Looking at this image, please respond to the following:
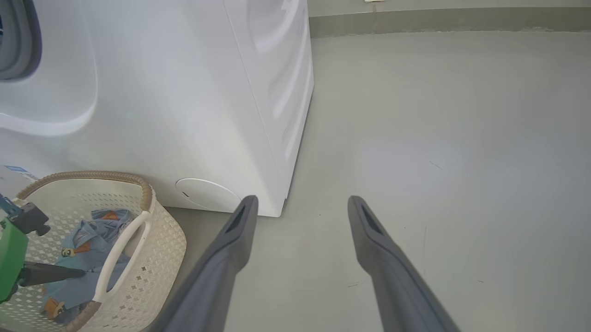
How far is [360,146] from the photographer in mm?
478

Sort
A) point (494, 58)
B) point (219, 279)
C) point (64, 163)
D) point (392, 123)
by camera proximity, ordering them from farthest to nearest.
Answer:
point (494, 58) → point (392, 123) → point (64, 163) → point (219, 279)

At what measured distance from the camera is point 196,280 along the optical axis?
0.062 m

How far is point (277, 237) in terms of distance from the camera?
38.1 cm

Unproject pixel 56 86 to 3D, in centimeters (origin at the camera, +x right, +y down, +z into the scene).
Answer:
(-26.8, -8.8, 24.5)

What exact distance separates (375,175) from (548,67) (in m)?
0.582

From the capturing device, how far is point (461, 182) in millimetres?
389

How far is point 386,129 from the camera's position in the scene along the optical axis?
0.499 meters

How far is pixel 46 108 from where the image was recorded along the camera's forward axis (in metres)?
0.278

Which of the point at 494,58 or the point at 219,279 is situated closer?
the point at 219,279

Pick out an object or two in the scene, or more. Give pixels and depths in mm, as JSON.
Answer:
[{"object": "white washer", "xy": [184, 91], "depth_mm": 198}, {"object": "wall", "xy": [461, 14], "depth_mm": 687}]

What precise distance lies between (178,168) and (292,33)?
277mm

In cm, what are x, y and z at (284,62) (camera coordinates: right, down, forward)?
(-1.5, -15.3, 34.0)

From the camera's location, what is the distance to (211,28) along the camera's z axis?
0.169 m

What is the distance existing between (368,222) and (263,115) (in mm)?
213

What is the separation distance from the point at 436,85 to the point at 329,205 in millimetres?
432

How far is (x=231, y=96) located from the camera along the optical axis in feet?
0.672

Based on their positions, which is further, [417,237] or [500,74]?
[500,74]
